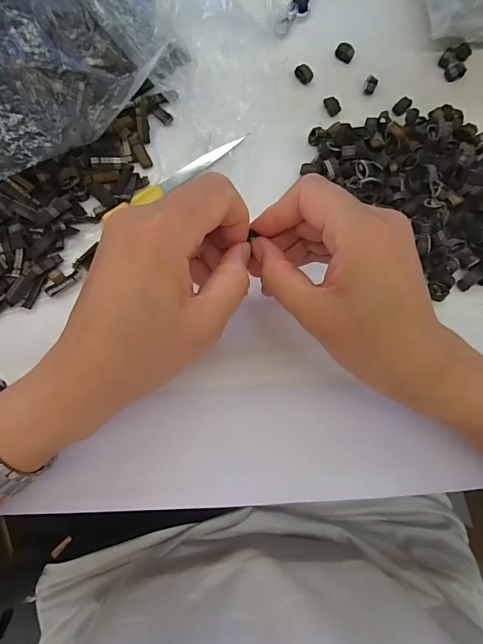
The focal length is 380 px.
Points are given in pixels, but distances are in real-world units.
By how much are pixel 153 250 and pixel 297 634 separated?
0.256 metres

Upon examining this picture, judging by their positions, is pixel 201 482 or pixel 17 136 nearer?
pixel 17 136

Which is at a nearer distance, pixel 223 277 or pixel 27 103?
pixel 223 277

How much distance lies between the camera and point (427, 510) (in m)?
0.444

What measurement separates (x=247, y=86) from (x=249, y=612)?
1.360ft

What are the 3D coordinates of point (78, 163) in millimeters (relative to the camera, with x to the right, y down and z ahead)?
(-134, -130, 314)

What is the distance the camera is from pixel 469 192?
30.6 cm

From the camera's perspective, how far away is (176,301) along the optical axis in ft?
0.632

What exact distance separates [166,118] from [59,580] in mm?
466

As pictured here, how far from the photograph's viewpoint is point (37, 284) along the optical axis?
29.5 centimetres

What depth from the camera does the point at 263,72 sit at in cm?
33.8

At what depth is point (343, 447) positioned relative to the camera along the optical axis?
0.318m

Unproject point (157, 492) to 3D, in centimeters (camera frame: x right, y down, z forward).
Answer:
(-6.7, 13.6, 30.5)

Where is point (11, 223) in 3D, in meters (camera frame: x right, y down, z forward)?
(-0.178, -0.077, 0.296)

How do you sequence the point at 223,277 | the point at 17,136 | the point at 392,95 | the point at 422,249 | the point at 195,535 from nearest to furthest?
the point at 223,277, the point at 17,136, the point at 422,249, the point at 392,95, the point at 195,535

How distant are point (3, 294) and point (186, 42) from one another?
0.258 meters

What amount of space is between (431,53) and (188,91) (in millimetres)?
236

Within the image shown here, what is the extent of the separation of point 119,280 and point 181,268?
0.030 metres

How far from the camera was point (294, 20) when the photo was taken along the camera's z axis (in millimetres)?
377

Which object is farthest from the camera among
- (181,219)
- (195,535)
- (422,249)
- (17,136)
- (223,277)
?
(195,535)

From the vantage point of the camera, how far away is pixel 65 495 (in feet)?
0.895

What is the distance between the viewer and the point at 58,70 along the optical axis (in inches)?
10.99

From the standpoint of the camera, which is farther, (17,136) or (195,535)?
(195,535)
